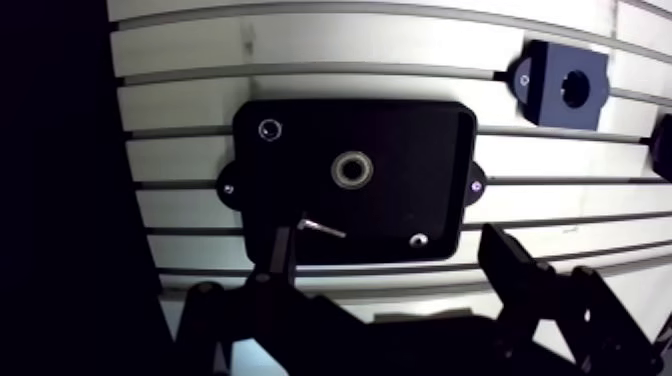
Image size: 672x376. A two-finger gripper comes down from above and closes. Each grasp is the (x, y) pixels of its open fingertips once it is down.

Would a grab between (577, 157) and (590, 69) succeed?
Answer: No

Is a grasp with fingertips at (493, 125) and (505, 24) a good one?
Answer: No

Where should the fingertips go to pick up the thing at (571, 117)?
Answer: [[548, 129], [561, 34]]

